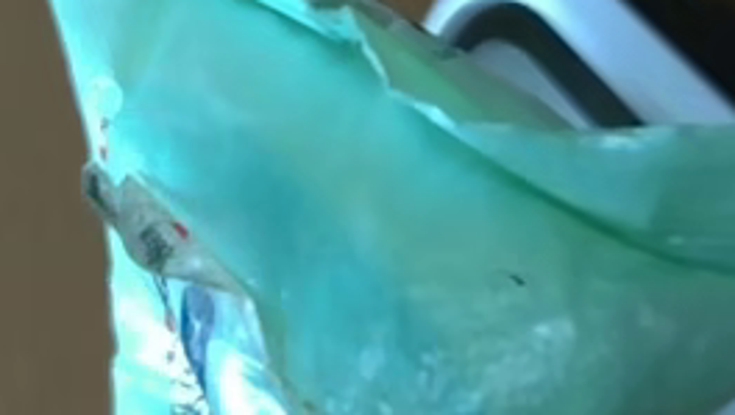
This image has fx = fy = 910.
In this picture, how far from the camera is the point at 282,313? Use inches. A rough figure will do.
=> Approximately 3 in.
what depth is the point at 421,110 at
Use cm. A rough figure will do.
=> 8 cm or so.
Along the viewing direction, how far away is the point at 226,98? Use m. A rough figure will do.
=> Approximately 0.08 m.
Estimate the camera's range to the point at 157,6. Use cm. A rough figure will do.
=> The depth is 9 cm.
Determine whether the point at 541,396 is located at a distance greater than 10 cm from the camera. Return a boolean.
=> false
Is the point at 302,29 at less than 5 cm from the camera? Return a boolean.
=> false
